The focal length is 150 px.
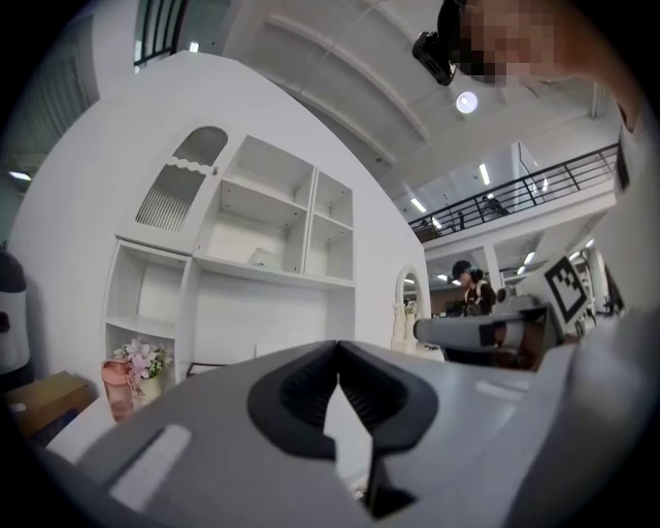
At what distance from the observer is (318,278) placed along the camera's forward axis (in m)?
0.657

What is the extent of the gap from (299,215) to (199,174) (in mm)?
460

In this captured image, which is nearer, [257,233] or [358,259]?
[257,233]

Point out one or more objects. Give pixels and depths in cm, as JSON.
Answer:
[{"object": "pale packet", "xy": [260, 258], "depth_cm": 57.7}]

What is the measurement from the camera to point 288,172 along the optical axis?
82.4 cm

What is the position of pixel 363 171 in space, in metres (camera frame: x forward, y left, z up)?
(1.606, -0.357, 1.040)

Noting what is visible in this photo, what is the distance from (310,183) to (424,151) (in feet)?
17.173

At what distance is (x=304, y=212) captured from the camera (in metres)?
0.712

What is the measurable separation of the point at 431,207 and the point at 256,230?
641.7cm

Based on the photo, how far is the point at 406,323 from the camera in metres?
1.332

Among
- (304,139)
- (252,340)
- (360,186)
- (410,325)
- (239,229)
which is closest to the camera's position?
(252,340)

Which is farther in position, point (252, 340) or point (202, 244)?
point (252, 340)

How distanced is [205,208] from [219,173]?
161 millimetres

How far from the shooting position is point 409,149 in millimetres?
3900

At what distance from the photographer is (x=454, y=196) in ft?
14.852

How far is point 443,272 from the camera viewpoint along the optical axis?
4720 millimetres

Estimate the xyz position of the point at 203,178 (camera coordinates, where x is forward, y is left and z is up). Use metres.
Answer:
(0.430, 0.467, 0.306)

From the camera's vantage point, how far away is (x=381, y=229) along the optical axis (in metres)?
1.512
